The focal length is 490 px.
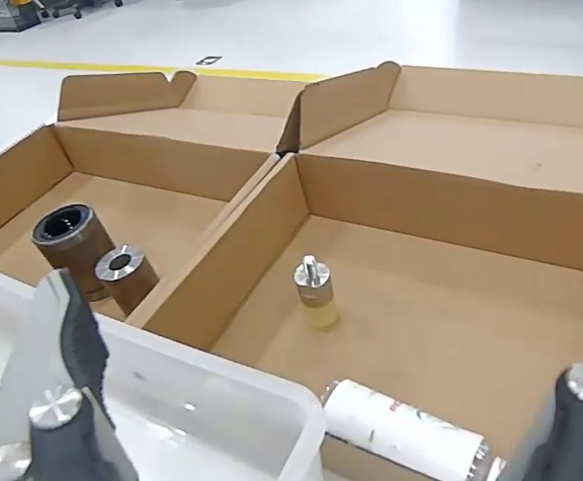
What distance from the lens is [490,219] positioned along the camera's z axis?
0.35 m

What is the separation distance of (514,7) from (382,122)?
7.518ft

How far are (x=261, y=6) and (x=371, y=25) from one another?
3.373 ft

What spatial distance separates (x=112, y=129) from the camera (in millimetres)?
532

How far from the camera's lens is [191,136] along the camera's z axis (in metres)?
0.49

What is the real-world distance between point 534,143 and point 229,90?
17.06 inches

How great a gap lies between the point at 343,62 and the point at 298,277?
6.729 feet

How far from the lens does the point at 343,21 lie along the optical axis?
2.63 meters

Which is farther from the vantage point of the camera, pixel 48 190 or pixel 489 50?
pixel 489 50

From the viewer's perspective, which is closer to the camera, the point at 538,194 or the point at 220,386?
the point at 220,386

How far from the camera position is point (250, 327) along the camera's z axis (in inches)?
14.56

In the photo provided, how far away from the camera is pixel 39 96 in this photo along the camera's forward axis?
8.808 feet

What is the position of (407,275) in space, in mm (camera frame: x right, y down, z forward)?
(89, 28, 371)

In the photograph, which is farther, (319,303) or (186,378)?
(319,303)

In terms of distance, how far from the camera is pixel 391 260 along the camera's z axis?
1.266 ft

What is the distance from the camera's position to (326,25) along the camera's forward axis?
8.669ft

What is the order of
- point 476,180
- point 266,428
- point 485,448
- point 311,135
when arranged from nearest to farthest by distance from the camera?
point 485,448 → point 266,428 → point 476,180 → point 311,135

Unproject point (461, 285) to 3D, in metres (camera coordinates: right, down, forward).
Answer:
(0.125, 0.034, 0.351)

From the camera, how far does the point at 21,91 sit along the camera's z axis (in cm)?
281.3

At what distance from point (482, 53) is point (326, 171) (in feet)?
6.21

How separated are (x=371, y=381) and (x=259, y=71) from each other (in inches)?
86.98

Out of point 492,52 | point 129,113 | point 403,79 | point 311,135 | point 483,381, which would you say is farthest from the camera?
point 492,52

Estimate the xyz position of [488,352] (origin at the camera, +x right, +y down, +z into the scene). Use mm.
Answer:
(128, 75, 306)
